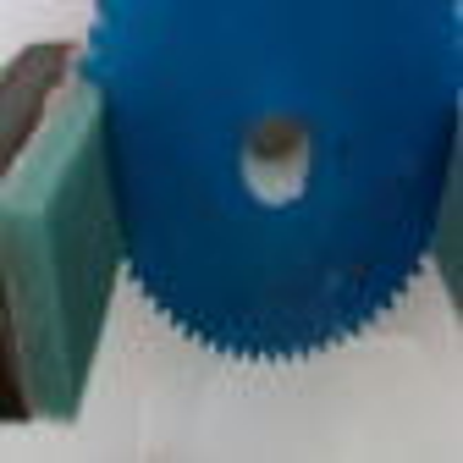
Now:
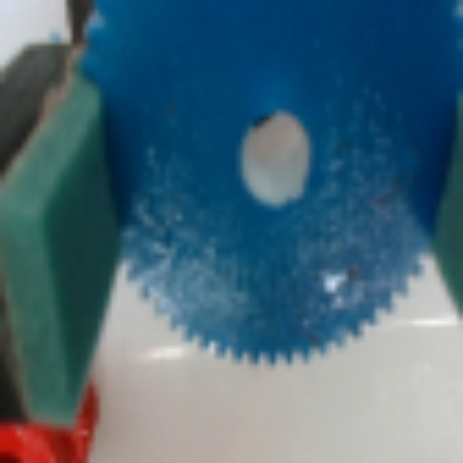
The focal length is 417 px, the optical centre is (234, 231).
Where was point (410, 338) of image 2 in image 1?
out of view
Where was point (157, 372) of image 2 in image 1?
out of view
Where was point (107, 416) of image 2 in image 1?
out of view
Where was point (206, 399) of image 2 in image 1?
out of view
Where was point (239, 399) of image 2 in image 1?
out of view
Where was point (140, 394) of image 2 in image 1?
out of view
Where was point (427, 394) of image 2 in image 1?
out of view
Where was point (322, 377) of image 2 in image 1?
out of view
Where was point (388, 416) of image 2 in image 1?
out of view
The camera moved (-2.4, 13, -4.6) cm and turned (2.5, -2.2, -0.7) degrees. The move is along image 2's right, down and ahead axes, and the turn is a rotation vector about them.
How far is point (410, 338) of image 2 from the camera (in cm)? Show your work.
In image 1: out of view, so can't triangulate
Depth by eye ≈ 37.1 cm
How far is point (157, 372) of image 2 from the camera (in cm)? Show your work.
In image 1: out of view, so can't triangulate
Depth by eye ≈ 37.8 cm
